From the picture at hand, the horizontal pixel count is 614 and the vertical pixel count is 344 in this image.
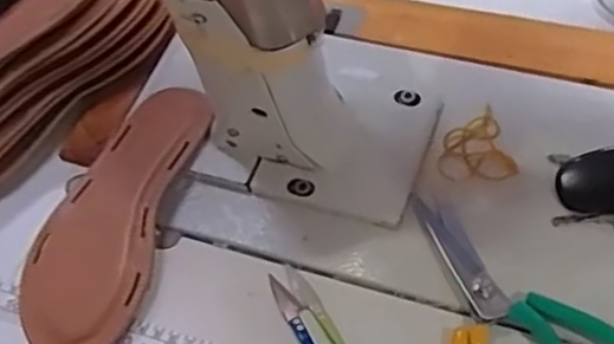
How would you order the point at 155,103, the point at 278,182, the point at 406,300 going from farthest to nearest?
the point at 155,103 > the point at 278,182 > the point at 406,300

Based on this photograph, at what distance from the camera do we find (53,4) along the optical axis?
549 mm

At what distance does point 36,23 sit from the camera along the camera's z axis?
0.54 m

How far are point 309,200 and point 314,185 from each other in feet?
0.03

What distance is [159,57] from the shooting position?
561 mm

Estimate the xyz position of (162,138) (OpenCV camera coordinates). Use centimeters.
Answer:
(-9.5, -2.2, 52.1)

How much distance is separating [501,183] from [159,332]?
0.22 metres

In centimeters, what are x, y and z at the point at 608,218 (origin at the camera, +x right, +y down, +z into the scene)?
(17.9, 2.7, 44.9)

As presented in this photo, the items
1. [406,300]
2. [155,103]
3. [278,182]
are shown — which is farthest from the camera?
[155,103]

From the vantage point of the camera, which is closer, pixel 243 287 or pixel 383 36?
pixel 243 287

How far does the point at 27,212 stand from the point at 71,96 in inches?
3.43

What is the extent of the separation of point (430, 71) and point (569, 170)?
0.397 ft

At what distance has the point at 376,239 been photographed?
46.9 centimetres

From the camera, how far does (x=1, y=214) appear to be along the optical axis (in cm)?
51.9

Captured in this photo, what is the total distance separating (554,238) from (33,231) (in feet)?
1.06

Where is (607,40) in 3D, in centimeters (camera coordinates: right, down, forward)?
(20.6, -9.0, 52.1)

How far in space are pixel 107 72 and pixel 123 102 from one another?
2.3 cm

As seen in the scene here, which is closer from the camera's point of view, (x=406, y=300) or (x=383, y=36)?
(x=406, y=300)

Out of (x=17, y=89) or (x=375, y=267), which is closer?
(x=375, y=267)

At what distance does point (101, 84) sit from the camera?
55.3cm

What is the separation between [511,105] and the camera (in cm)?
50.6

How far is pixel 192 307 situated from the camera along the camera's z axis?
46.2 cm

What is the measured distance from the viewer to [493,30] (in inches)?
21.39
